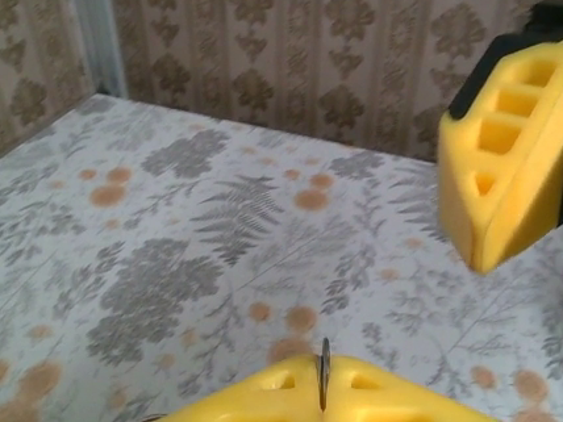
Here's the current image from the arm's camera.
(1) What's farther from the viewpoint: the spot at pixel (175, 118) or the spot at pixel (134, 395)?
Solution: the spot at pixel (175, 118)
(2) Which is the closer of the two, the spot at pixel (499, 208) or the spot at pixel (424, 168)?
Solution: the spot at pixel (499, 208)
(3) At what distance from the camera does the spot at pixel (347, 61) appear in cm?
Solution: ~70.0cm
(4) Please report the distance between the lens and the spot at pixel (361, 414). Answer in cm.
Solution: ~7.1cm
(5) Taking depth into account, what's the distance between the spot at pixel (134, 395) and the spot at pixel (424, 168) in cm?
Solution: ~44.1cm
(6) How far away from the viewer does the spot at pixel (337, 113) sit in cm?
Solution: ~75.6cm
